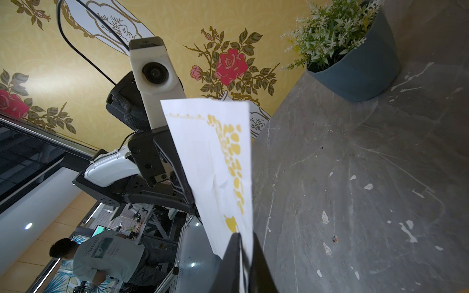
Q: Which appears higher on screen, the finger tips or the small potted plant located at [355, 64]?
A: the small potted plant located at [355, 64]
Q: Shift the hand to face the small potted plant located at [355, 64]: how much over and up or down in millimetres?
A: right by 187 millimetres, up by 82 millimetres
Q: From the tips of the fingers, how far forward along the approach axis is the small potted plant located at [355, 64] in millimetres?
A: 238 millimetres
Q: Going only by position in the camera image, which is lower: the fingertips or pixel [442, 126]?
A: the fingertips
